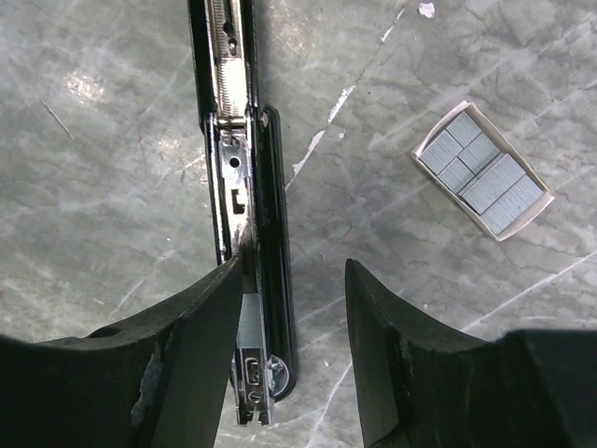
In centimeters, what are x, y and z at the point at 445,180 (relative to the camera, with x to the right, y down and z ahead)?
(6.3, -1.9, 16.3)

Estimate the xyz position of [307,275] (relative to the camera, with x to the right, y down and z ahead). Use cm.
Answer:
(0.1, 2.7, 18.4)

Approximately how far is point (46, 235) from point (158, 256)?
57mm

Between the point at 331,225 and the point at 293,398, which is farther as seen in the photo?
the point at 293,398

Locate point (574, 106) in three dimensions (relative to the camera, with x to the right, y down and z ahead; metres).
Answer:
(0.118, -0.051, 0.160)

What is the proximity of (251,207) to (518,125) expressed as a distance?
12.3 cm

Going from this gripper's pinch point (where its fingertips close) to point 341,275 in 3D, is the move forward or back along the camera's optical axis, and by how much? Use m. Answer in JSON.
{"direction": "forward", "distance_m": 0.035}

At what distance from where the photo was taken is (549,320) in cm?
18.8

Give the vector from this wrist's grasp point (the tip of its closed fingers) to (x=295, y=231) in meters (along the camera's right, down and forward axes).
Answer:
(0.000, -0.014, 0.029)

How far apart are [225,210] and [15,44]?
119mm

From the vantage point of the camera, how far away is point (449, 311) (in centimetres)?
18.8

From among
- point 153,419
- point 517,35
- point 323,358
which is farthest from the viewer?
point 323,358

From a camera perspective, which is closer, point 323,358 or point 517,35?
point 517,35

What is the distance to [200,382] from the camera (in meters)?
0.091

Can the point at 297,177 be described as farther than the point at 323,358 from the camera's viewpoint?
No

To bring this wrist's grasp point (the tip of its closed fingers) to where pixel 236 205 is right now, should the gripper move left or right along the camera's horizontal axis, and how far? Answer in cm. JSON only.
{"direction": "left", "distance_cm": 2.2}

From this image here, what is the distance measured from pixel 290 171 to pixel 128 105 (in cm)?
7.9

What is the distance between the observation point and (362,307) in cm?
10.0

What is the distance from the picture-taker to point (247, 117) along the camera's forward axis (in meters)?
0.140

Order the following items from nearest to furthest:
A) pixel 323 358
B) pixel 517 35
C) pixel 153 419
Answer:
1. pixel 153 419
2. pixel 517 35
3. pixel 323 358

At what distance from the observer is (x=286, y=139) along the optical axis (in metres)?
0.166

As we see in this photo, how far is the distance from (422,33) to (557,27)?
0.056 meters

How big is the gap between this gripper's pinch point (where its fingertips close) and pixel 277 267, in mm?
21

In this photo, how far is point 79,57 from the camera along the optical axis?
159 millimetres

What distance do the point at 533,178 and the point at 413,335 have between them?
120mm

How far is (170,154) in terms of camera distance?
16.9 cm

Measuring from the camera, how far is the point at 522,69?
0.156 metres
